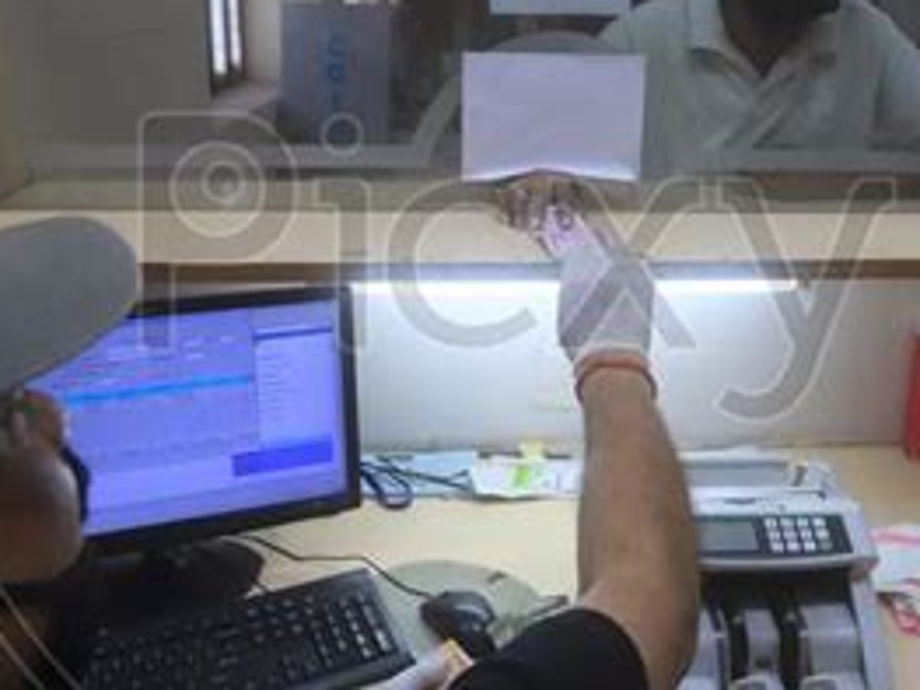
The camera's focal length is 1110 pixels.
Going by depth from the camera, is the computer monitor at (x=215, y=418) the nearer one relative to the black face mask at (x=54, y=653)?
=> nope
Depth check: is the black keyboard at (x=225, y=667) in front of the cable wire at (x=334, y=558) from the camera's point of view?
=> yep
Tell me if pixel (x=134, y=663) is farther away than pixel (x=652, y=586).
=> yep
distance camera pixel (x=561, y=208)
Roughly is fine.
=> 108 cm
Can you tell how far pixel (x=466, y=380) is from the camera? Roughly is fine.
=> 127 cm
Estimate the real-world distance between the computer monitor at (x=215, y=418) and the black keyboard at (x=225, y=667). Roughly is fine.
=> 22 cm
